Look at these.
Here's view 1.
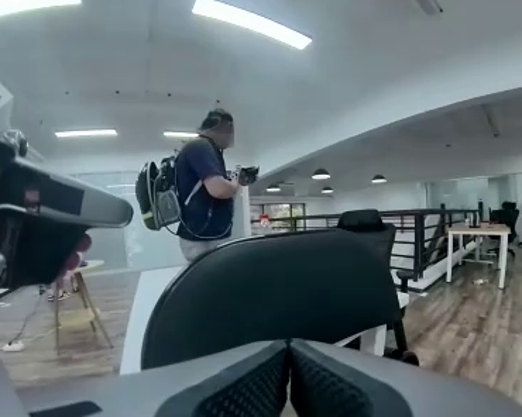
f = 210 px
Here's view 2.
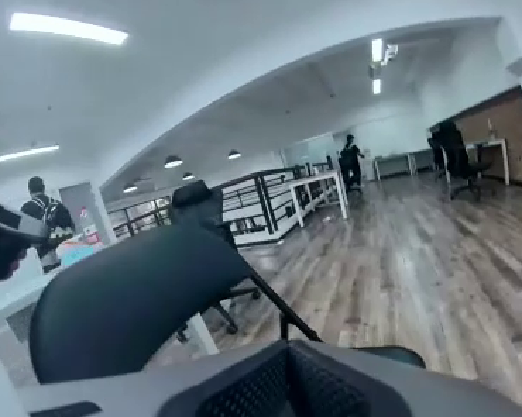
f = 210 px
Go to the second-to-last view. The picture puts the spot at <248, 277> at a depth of 0.24 m.
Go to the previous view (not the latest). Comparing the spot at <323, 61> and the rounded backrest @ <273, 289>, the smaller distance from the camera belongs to the rounded backrest @ <273, 289>.
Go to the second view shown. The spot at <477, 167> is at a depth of 2.08 m.
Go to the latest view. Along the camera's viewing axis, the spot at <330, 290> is 1.35 m out.
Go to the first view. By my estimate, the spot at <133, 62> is 3.22 m from the camera.
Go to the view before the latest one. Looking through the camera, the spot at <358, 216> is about 1.57 m away.
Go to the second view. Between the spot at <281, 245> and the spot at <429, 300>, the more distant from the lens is the spot at <281, 245>.
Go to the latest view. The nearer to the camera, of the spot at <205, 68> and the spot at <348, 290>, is the spot at <348, 290>.
